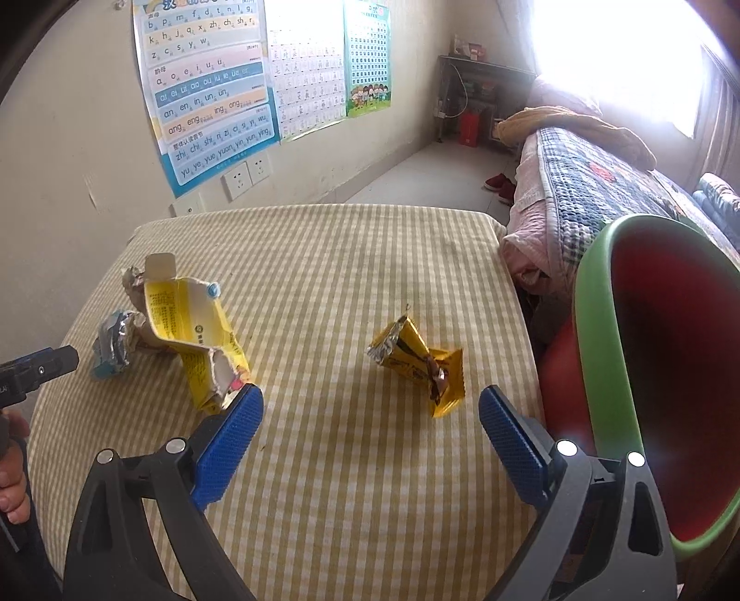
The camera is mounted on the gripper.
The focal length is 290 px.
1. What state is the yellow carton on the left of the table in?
Torn and crumpled
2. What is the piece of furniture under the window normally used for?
Sleeping
3. How far from the camera would you say the torn yellow carton near (194,333) is?
175 millimeters from the camera.
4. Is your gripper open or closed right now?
Open
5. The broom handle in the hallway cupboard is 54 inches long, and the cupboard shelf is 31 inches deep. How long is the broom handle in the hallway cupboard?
The broom handle is 54 inches long.
6. Distance of the spot at pixel (348,413) from the lens?
I'd estimate 175 millimeters.
